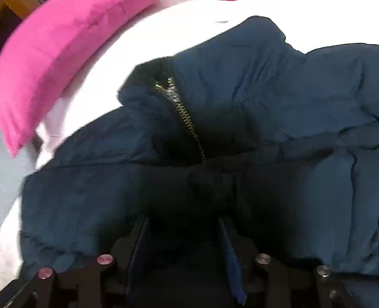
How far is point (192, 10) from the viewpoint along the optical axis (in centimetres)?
29.4

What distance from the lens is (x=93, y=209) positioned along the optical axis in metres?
0.150

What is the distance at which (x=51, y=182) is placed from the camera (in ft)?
0.645

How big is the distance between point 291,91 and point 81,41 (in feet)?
0.904

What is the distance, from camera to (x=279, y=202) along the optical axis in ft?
0.330

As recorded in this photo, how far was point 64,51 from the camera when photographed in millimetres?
226

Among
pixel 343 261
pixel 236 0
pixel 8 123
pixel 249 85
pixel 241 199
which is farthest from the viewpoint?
pixel 236 0

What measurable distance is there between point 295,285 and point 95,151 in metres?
0.216

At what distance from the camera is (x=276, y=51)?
0.152m

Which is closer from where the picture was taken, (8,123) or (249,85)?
(249,85)

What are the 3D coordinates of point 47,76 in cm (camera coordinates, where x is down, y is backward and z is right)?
(-11.6, -23.4, -20.5)

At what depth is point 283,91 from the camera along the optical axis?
13.8cm

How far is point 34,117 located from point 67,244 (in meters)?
0.221

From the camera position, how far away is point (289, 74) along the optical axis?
14.1 cm

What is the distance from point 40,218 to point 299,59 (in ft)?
0.977

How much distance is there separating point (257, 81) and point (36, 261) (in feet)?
0.891

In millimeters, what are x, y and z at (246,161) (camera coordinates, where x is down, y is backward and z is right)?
(5, -130, 37)

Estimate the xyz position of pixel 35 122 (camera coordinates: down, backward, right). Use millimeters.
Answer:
(-55, -263, -247)

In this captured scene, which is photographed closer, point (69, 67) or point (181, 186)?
point (181, 186)

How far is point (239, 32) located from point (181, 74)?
7.1 cm

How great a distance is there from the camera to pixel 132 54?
0.286 m

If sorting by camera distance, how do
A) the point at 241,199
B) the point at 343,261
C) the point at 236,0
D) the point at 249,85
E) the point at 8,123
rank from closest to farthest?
the point at 343,261
the point at 241,199
the point at 249,85
the point at 8,123
the point at 236,0

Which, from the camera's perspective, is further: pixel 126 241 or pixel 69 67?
pixel 69 67
